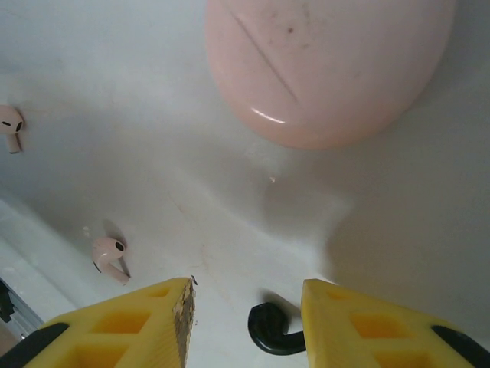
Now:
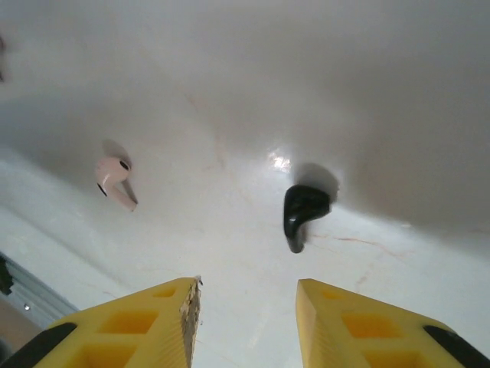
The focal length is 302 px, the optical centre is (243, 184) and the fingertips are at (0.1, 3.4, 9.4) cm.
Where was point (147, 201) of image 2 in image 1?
[139, 276]
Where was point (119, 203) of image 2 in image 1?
[113, 278]
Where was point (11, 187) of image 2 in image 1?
[19, 232]
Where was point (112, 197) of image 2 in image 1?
[106, 273]
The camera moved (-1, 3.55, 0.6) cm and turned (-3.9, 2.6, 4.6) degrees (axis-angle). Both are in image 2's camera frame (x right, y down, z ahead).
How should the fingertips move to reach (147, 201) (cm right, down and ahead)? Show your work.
Match in image 1: (139, 276)
Lens distortion: small
Without the rotation = (139, 276) rotated by (3.9, -2.6, -4.6) degrees = (133, 264)
Parallax in y = 264 - 201 = 63 px
Pixels from centre = 264 - 184 = 80 px
Depth = (focal length * move down - pixels from centre * move ahead) / parallax = (302 * 3.55 - 80 * 0.6) / 63 = (1072.1 - 48) / 63 = 1024.1 / 63 = 16.3 cm
Right of the camera = (x - centre x) * depth / focal length = (147 - 243) * 16.3 / 302 = -5.2 cm
Down from the camera = (y - centre y) * depth / focal length = (201 - 184) * 16.3 / 302 = 0.9 cm
From the fingertips = (right, down, depth) - fingertips = (-5.2, 0.9, 16.3) - (0.1, 3.4, 9.4) = (-5.3, -2.5, 6.9) cm
Between the fingers? no
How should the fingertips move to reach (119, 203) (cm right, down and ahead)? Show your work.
Match in image 1: (113, 278)
Lens distortion: small
Without the rotation = (113, 278) rotated by (3.9, -2.6, -4.6) degrees = (106, 268)
Parallax in y = 268 - 203 = 65 px
Pixels from centre = 268 - 184 = 84 px
Depth = (focal length * move down - pixels from centre * move ahead) / parallax = (302 * 3.55 - 84 * 0.6) / 65 = (1072.1 - 50.4) / 65 = 1021.7 / 65 = 15.7 cm
Right of the camera = (x - centre x) * depth / focal length = (119 - 243) * 15.7 / 302 = -6.4 cm
Down from the camera = (y - centre y) * depth / focal length = (203 - 184) * 15.7 / 302 = 1.0 cm
From the fingertips = (right, down, depth) - fingertips = (-6.4, 1.0, 15.7) - (0.1, 3.4, 9.4) = (-6.5, -2.4, 6.3) cm
Between the fingers? no
